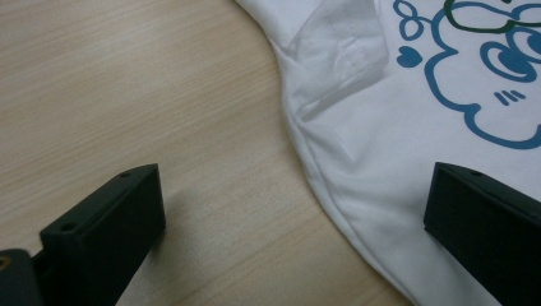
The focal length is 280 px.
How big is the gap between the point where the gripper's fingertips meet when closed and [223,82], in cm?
5.2

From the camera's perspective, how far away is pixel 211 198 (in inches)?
3.98

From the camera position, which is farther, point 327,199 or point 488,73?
point 488,73

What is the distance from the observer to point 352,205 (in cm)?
9.4

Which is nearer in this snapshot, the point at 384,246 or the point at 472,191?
the point at 472,191

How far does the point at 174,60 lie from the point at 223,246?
0.298 ft

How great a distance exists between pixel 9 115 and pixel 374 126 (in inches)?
6.00

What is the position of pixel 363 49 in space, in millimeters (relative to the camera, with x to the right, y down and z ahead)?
(37, -42, 110)

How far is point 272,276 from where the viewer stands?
0.09 metres

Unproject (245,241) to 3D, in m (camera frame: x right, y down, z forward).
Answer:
(-0.009, 0.030, 0.094)

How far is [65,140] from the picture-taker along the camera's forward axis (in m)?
0.11

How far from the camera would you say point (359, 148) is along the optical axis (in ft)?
0.34

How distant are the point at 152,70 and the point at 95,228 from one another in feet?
0.31

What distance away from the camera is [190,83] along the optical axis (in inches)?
4.97

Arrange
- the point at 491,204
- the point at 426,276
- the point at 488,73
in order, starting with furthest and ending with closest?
the point at 488,73, the point at 426,276, the point at 491,204

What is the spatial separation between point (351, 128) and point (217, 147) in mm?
53

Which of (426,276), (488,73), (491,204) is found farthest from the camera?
(488,73)

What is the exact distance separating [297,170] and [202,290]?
0.172 ft

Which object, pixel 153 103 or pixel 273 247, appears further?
pixel 153 103

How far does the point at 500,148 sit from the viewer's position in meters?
0.10

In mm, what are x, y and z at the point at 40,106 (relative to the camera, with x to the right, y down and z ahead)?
(-101, -20, 120)

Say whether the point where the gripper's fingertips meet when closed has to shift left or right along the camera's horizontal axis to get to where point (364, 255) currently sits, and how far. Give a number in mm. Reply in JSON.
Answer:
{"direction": "right", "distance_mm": 21}

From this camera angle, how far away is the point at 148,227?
75mm

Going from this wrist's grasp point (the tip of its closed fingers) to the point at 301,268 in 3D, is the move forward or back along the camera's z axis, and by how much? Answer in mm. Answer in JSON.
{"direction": "back", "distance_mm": 23}

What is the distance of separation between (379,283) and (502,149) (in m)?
0.07

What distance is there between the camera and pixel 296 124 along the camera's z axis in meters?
0.10

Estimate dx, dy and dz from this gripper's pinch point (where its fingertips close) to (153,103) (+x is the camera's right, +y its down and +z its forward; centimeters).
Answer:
(-6.1, -2.9, 0.7)
